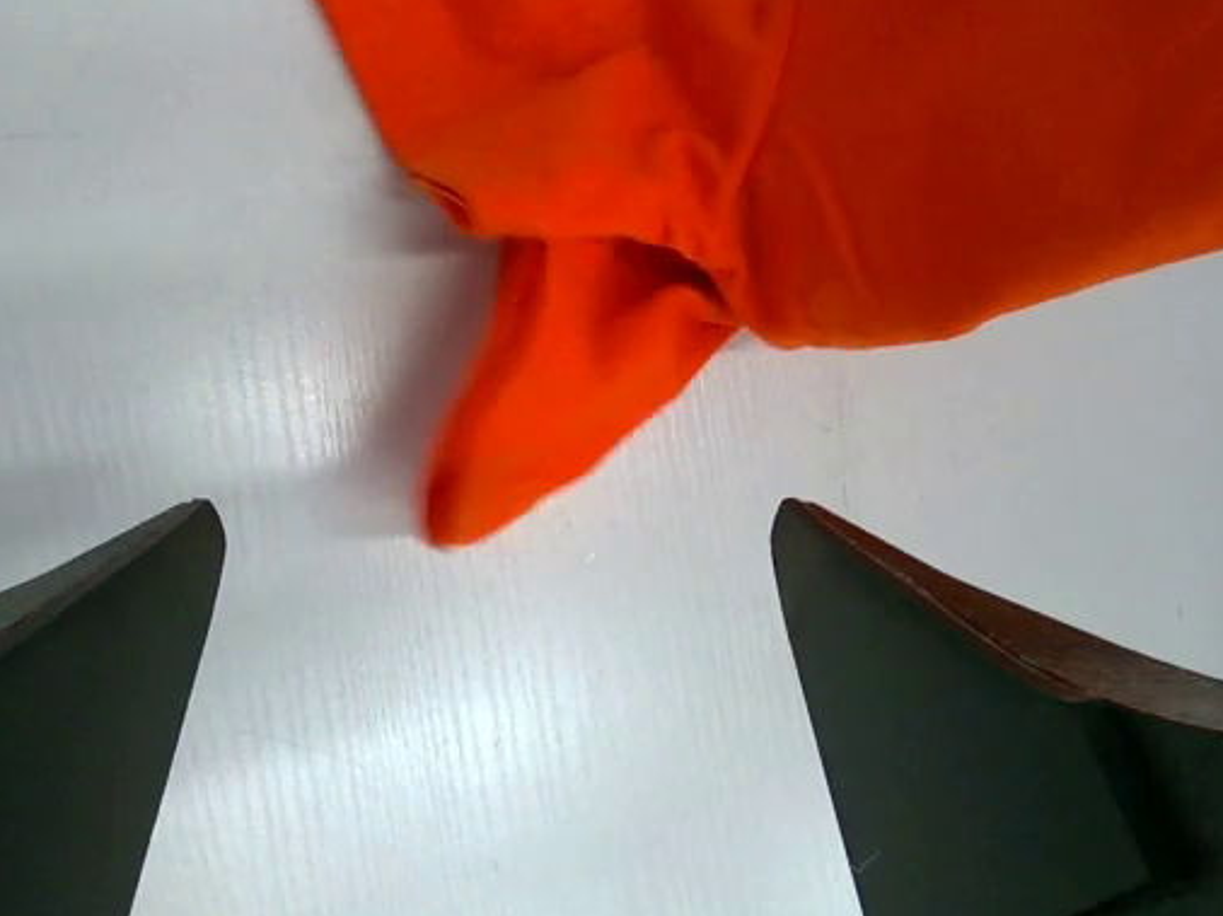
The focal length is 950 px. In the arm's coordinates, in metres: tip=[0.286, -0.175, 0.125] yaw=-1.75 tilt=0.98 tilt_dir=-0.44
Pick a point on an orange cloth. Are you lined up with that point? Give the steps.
Orange cloth: at (813, 83)
Going straight down, the gripper lands at: (345, 495)
Offset right in the image: about 0.112 m
Offset up in the image: about 0.109 m
Image right, in the arm's axes = (cos(yaw), sin(yaw)) = (cos(-1.75), sin(-1.75)) = (-0.178, -0.984)
Image up, in the arm's axes = (-sin(yaw), cos(yaw)) = (0.984, -0.178)
Move = offset right * image right + offset up * image up = 0.112 * (-0.178, -0.984) + 0.109 * (0.984, -0.178) = (0.087, -0.130) m
New position = tip + move = (0.286, -0.175) + (0.087, -0.130) = (0.373, -0.305) m
Length of the move = sqrt(0.087^2 + (-0.130)^2) = 0.156 m
Lined up (within 0.02 m)? 0.156 >= 0.02, so no
